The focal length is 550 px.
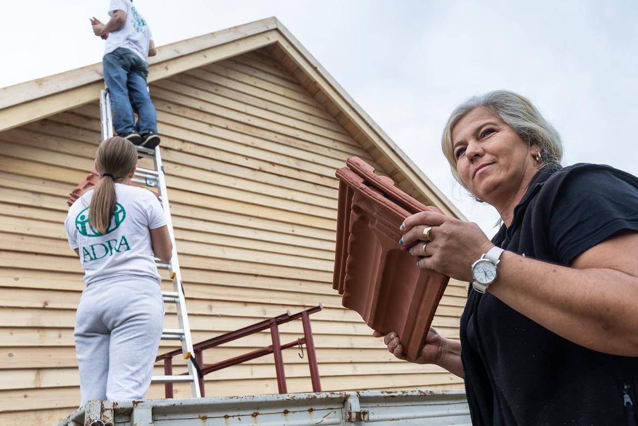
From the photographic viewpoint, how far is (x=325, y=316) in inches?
263

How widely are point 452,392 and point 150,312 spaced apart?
173 cm

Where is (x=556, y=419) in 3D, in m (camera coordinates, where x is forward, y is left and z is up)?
(1.15, -0.50, -0.44)

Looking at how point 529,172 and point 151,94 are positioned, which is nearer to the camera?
point 529,172

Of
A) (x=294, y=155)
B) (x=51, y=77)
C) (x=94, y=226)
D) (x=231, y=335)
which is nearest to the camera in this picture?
(x=94, y=226)

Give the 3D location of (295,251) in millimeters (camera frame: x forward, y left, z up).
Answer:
(7031, 291, -488)

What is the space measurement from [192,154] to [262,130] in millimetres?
1339

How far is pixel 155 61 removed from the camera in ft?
20.1

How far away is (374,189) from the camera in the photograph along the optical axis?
60.6 inches

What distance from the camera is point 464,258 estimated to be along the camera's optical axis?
1.15 m

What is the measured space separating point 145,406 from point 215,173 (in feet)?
16.2

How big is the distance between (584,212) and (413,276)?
22.7 inches

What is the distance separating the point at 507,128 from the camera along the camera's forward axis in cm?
162

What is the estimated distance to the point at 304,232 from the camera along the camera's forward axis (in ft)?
23.9

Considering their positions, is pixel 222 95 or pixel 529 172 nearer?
pixel 529 172

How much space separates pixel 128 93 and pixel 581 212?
16.7 ft

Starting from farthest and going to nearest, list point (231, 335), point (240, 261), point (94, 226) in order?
point (240, 261)
point (231, 335)
point (94, 226)

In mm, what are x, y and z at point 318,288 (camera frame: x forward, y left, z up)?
(6953, 6, -944)

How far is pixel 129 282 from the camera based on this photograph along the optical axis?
2.87m

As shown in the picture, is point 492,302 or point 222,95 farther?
point 222,95

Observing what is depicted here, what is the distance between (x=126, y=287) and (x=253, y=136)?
483 cm

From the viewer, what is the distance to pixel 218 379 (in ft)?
17.7

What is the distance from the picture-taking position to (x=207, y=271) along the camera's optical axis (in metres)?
6.04
